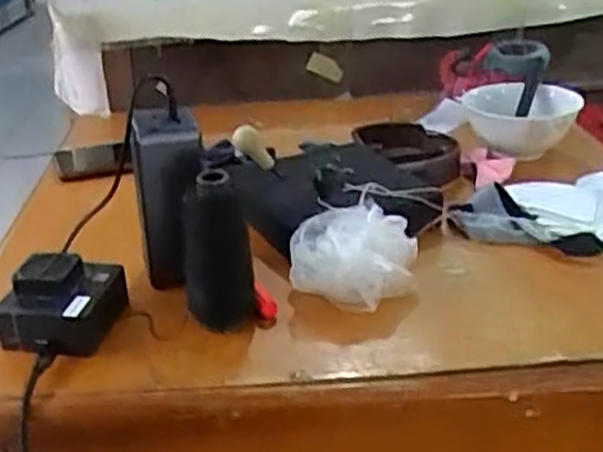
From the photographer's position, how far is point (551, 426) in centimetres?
52.8

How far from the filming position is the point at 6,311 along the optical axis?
1.800 feet

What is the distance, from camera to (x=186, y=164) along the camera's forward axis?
580mm

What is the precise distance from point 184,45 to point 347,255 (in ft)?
1.862

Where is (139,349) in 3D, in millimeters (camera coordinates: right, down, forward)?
(-112, 86, 554)

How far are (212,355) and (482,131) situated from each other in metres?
0.454

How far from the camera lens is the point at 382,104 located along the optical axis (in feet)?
3.348

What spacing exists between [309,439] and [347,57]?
72.1 cm

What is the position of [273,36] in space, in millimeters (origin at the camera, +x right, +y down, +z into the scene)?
(-40, -268, 1134)

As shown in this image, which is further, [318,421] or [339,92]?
[339,92]

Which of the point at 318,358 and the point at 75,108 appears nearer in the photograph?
the point at 318,358

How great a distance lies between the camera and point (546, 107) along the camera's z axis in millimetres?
890

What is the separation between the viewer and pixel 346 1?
1088mm

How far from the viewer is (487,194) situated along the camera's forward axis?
0.735 metres

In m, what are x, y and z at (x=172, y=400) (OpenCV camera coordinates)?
(-0.082, 0.112, 0.513)

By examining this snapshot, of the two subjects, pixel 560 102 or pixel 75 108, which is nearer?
pixel 560 102

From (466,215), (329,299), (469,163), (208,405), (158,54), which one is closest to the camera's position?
(208,405)

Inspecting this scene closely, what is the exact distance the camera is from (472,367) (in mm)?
522

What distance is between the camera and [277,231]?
66.9cm

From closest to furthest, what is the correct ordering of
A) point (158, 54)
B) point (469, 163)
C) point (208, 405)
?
point (208, 405) → point (469, 163) → point (158, 54)

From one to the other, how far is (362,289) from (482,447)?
13.3cm

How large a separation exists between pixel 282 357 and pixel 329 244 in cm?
9.7

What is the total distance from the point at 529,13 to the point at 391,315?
2.005 ft
